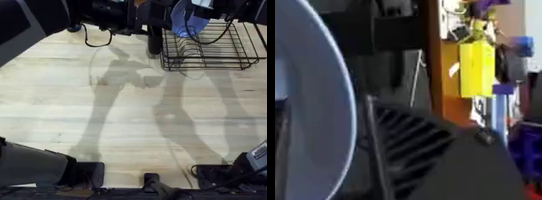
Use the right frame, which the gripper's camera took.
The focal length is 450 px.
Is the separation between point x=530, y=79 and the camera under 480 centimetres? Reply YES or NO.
YES
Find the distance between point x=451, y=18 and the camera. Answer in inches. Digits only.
53
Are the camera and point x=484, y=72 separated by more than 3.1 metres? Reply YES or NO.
NO
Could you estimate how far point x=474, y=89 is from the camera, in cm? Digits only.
152
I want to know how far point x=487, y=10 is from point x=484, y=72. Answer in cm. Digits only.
23
